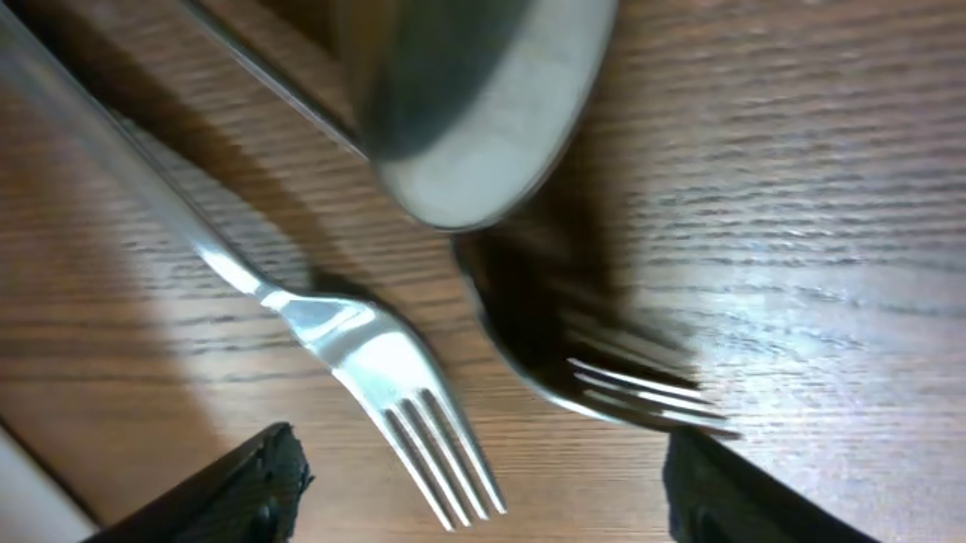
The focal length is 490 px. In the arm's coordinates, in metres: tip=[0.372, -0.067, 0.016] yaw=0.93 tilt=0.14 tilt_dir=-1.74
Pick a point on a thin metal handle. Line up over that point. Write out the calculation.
Thin metal handle: pixel (32, 67)
Where the gripper would land: (492, 364)
Error right in the picture ≈ -0.087 m
Error up in the picture ≈ 0.065 m
Picture right, in the arm's axes = (cos(yaw), sin(yaw)) = (cos(0.93), sin(0.93)) = (0.598, 0.802)
Picture up, in the arm's axes = (-sin(yaw), cos(yaw)) = (-0.802, 0.598)
Move = error right × picture right + error up × picture up = -0.087 × (0.598, 0.802) + 0.065 × (-0.802, 0.598) = (-0.104, -0.031) m
New position = tip + move = (0.372, -0.067) + (-0.104, -0.031) = (0.268, -0.098) m
Distance to move = √((-0.104)² + (-0.031)²) = 0.109 m
Lined up before the move (within 0.02 m)? 0.109 ≥ 0.02, so no
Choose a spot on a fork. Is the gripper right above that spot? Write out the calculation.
Fork: pixel (350, 331)
Where the gripper would land: (492, 364)
Error right in the picture ≈ -0.032 m
Error up in the picture ≈ 0.008 m
Picture right, in the arm's axes = (cos(yaw), sin(yaw)) = (cos(0.93), sin(0.93)) = (0.598, 0.802)
Picture up, in the arm's axes = (-sin(yaw), cos(yaw)) = (-0.802, 0.598)
Move = error right × picture right + error up × picture up = -0.032 × (0.598, 0.802) + 0.008 × (-0.802, 0.598) = (-0.026, -0.021) m
New position = tip + move = (0.372, -0.067) + (-0.026, -0.021) = (0.346, -0.088) m
Distance to move = √((-0.026)² + (-0.021)²) = 0.033 m
Lined up (within 0.02 m)? 0.033 ≥ 0.02, so no
